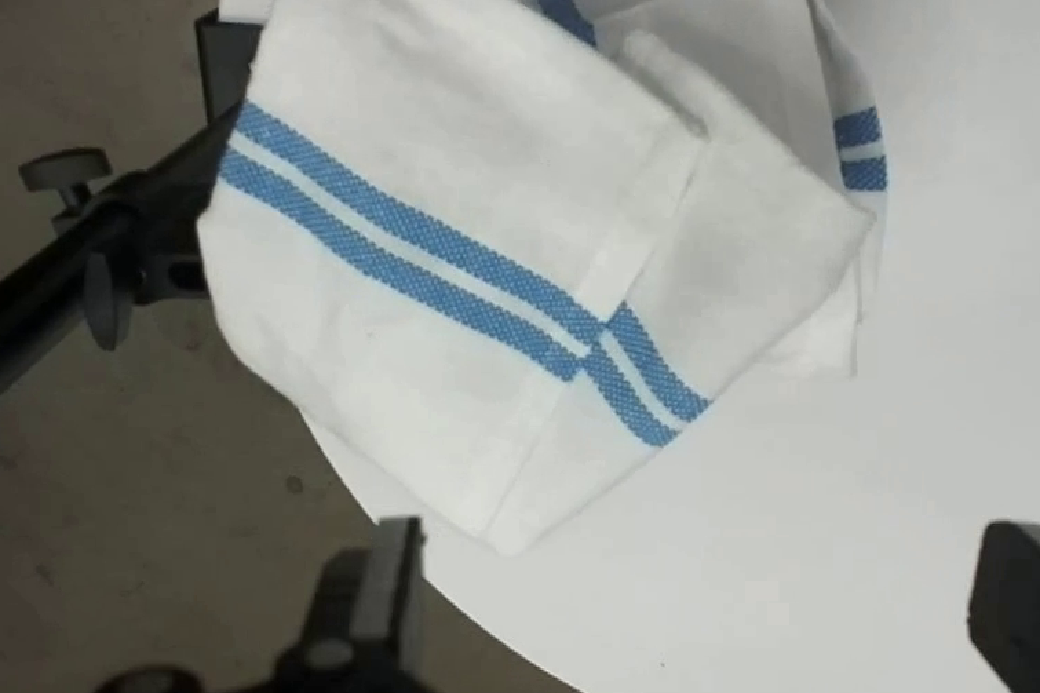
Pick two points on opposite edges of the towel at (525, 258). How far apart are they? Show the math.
Physical span ≈ 15.7 cm
Edge pixels: (256, 58), (712, 397)
Span in pixels = √((712 - 256)² + (397 - 58)²) = 568 px
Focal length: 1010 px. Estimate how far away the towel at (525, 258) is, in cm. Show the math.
Depth = focal length · physical span / span in pixels = 1010 · 15.7 / 568 = 27.9 cm
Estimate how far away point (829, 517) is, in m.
0.63
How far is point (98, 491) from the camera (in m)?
1.70
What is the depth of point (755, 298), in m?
0.26
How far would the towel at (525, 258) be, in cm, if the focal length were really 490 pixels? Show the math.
Depth = focal length · physical span / span in pixels = 490 · 15.7 / 568 = 13.5 cm
